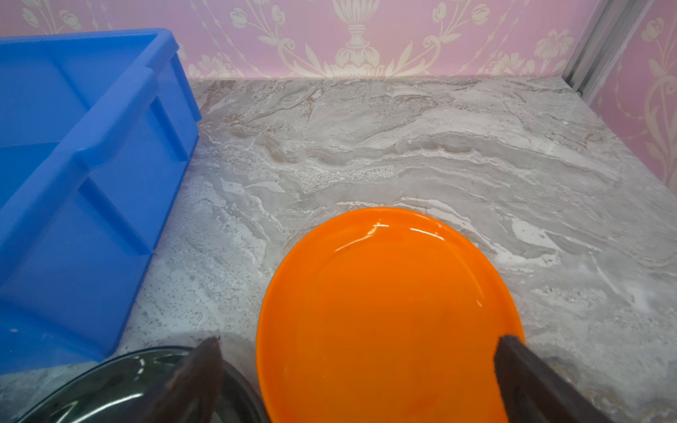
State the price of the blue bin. Can't tell from the photo.
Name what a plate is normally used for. Serving or holding food.
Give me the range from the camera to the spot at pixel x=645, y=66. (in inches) Close to 11.6 inches.
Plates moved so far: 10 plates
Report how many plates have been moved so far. 10 plates
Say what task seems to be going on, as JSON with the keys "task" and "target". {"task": "reaching for or handling a plate with a gripper", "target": "orange plate"}
